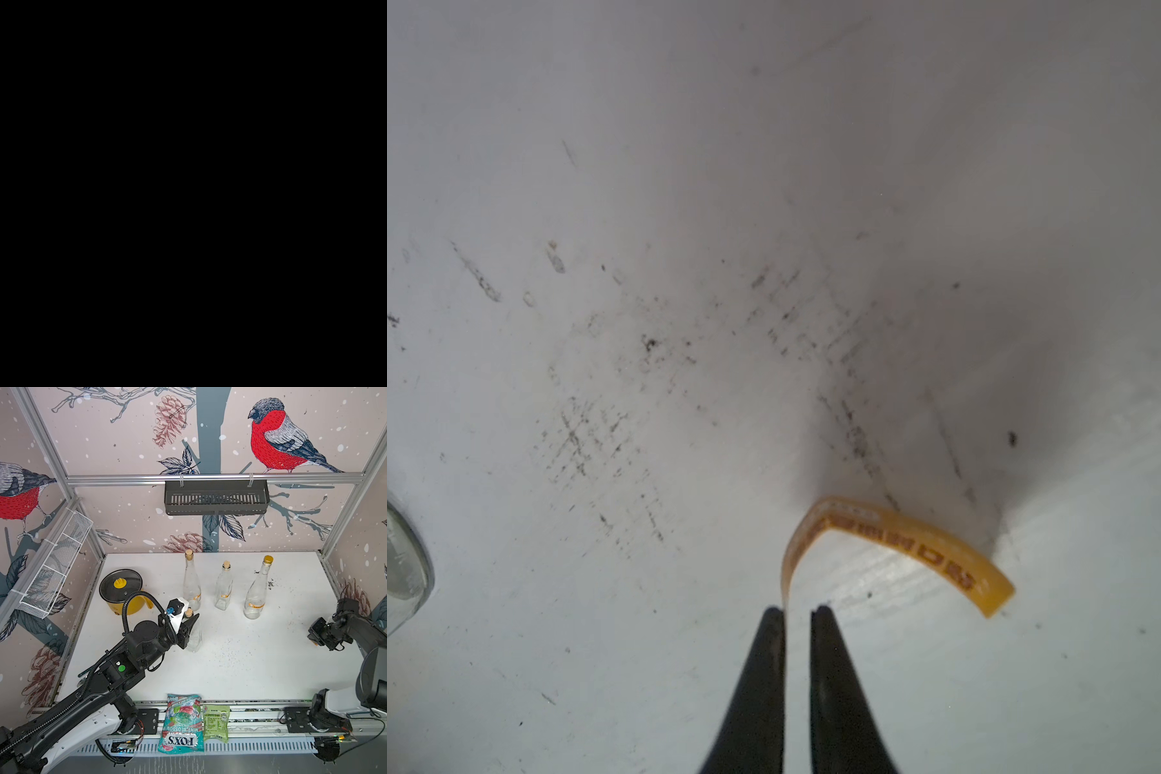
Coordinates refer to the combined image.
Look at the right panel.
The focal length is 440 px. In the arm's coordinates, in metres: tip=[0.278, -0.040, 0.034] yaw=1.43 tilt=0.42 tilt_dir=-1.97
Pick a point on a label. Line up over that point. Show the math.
Label: at (908, 543)
Where the gripper would land: (836, 554)
Error right in the image ≈ 0.019 m
Error up in the image ≈ 0.012 m
Image right, in the arm's axes = (cos(yaw), sin(yaw)) = (cos(1.43), sin(1.43)) = (0.140, 0.990)
Image up, in the arm's axes = (-sin(yaw), cos(yaw)) = (-0.990, 0.140)
Move = error right × image right + error up × image up = 0.019 × (0.140, 0.990) + 0.012 × (-0.990, 0.140) = (-0.009, 0.020) m
New position = tip + move = (0.278, -0.040) + (-0.009, 0.020) = (0.269, -0.020) m
Length of the move = √((-0.009)² + 0.020²) = 0.022 m
Lined up already (within 0.02 m)? 0.022 ≥ 0.02, so no
